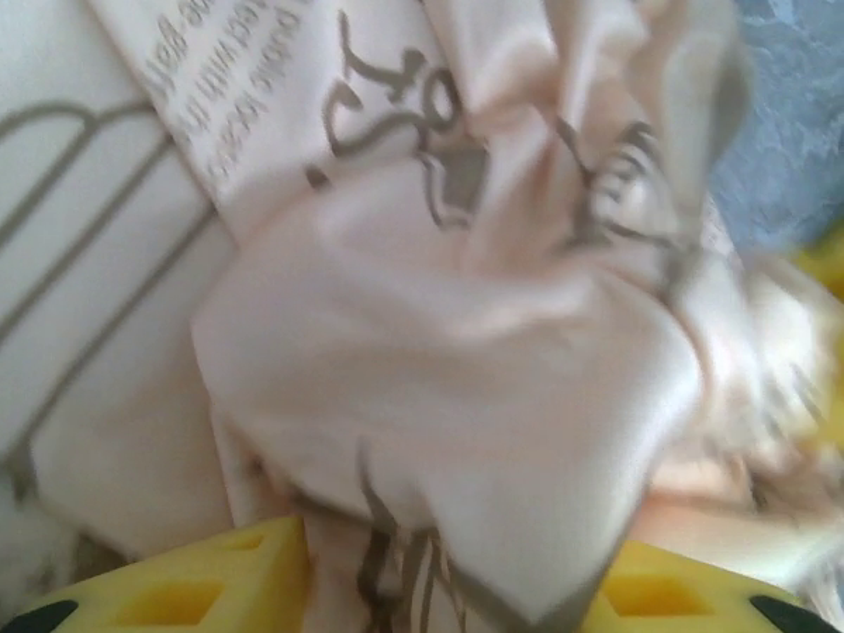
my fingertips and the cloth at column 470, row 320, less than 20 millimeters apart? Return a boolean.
False
